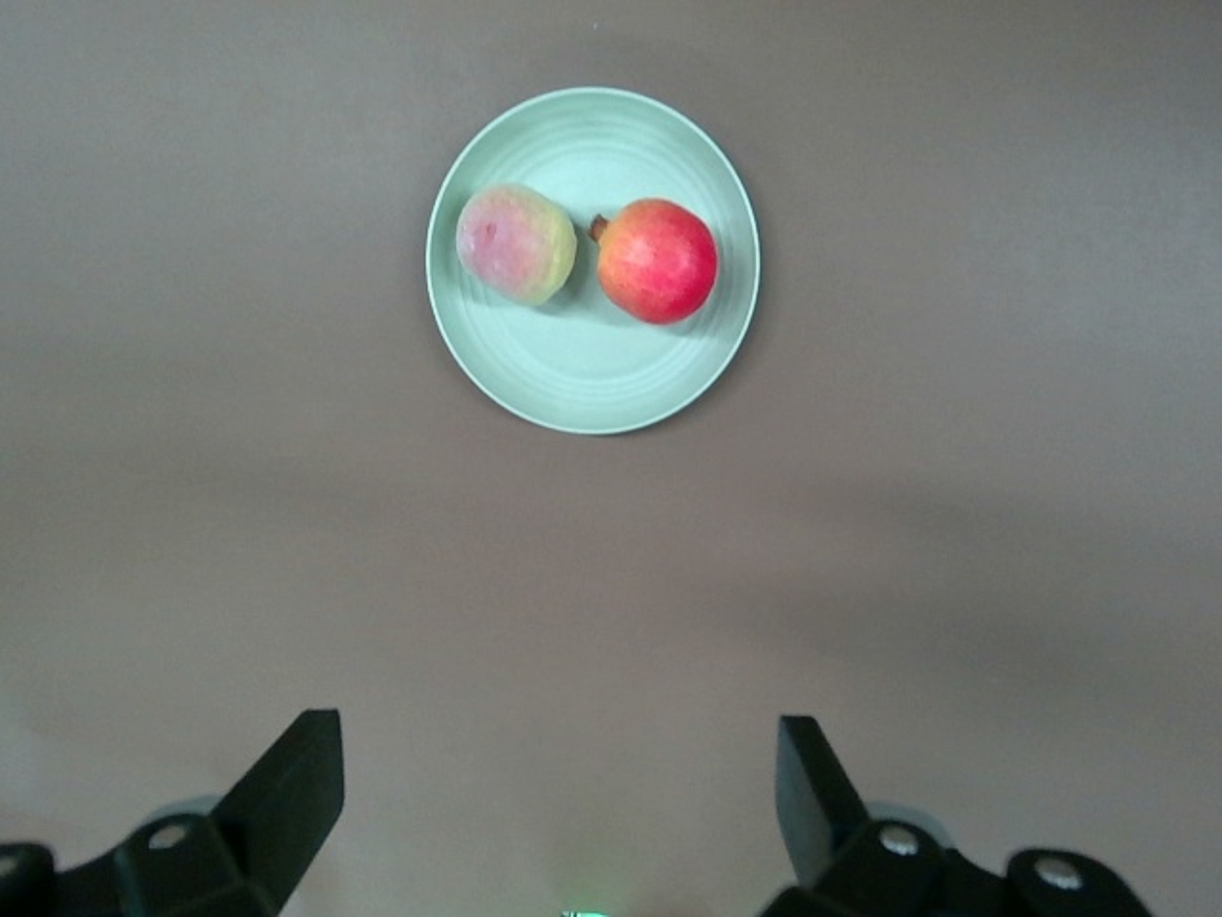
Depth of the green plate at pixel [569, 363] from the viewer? 54 cm.
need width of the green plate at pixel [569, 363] 23 cm.
